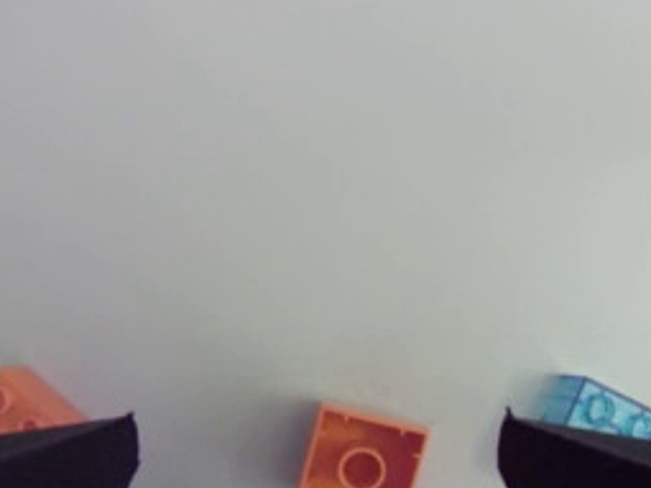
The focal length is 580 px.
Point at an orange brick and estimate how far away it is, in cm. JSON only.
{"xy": [361, 466], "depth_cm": 16.2}
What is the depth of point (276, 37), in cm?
19.6
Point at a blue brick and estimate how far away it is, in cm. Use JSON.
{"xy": [588, 404], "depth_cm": 15.2}
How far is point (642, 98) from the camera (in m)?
0.181
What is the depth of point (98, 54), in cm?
20.2
